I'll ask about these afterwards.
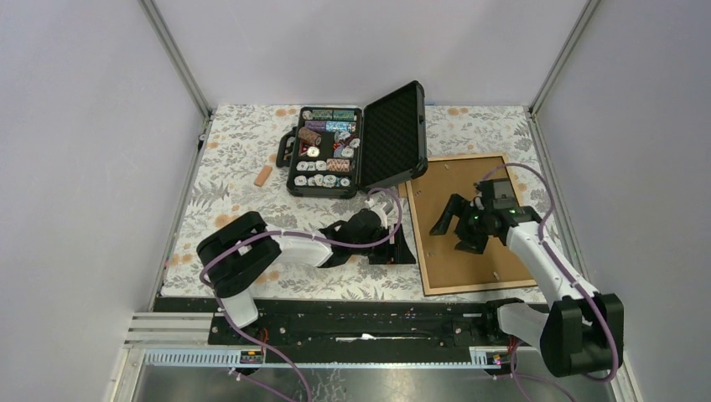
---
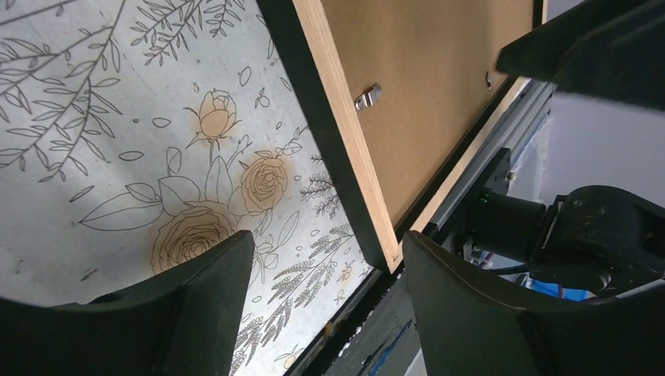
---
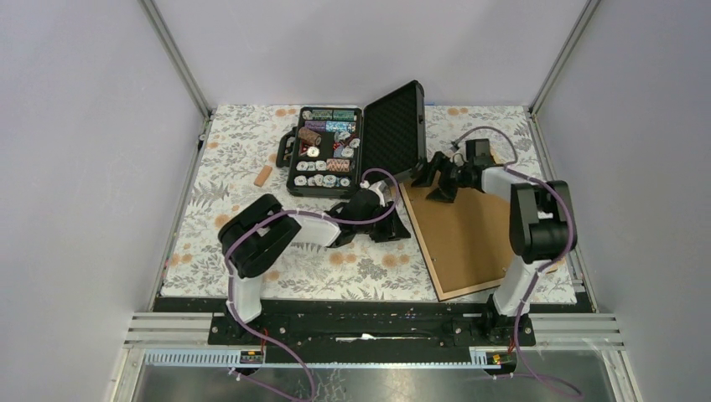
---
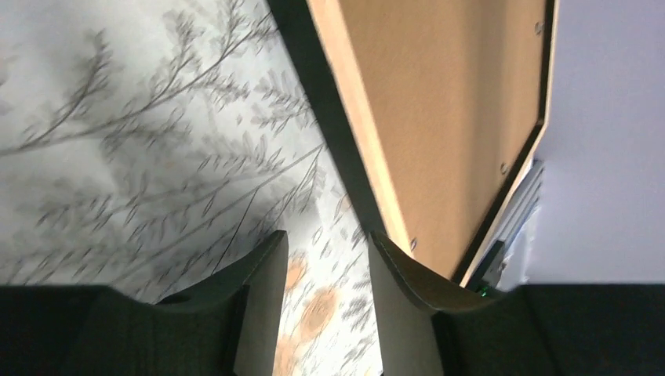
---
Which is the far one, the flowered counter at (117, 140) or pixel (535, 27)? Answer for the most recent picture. Pixel (535, 27)
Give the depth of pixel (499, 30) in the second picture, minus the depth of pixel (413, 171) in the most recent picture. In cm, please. 10.6 cm
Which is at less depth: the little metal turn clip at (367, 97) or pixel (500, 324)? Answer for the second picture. Pixel (500, 324)
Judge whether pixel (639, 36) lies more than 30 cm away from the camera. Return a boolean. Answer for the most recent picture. True
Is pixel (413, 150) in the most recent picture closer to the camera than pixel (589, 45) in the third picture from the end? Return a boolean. False
